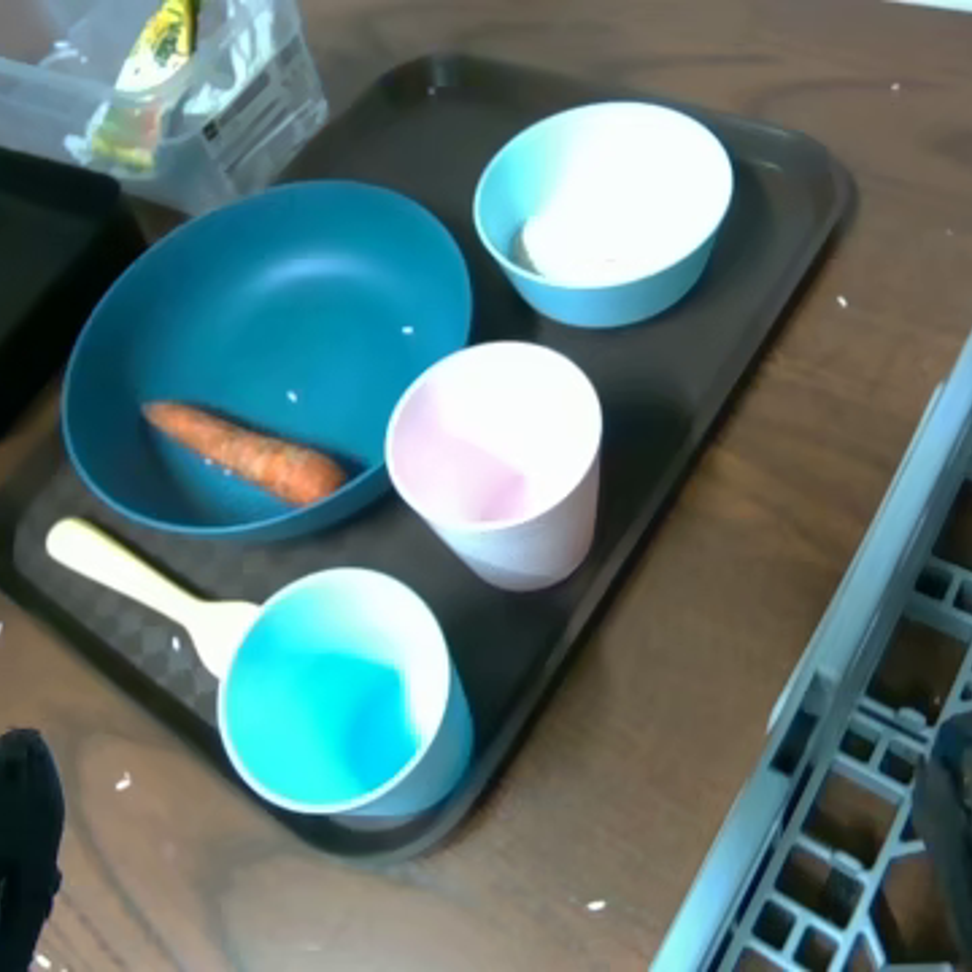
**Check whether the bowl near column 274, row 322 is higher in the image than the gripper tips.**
Yes.

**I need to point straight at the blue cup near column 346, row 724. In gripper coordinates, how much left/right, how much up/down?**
Left by 5.0 cm, down by 15.4 cm.

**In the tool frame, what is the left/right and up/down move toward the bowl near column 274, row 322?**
Left by 10.9 cm, down by 4.6 cm.

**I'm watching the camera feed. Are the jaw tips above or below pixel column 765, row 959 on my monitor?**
Above.

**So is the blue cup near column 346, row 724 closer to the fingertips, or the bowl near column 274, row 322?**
The blue cup.

